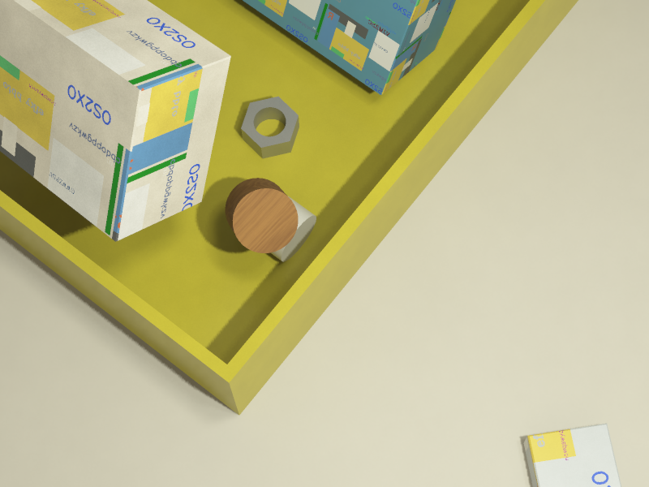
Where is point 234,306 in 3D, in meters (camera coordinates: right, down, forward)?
(-0.055, 0.038, 0.831)

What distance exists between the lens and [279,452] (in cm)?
80.2

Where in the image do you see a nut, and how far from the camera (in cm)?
[266,113], 86.7 cm

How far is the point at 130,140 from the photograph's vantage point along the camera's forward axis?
0.688 meters

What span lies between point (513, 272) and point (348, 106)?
5.94 inches

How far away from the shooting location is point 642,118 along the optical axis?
875 millimetres

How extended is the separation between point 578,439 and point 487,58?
0.228 m

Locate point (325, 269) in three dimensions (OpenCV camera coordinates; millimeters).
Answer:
(1, 14, 768)

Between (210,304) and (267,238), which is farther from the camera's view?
(210,304)

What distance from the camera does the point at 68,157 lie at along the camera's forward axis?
0.727 metres

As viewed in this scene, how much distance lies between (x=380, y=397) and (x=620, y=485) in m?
0.147

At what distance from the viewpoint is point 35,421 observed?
31.94 inches

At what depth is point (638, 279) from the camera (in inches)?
32.93

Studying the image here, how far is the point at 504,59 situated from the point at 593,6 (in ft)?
0.376

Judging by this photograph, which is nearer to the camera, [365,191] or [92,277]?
[92,277]

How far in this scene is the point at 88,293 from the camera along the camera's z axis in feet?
2.694

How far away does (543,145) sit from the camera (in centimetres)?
86.9
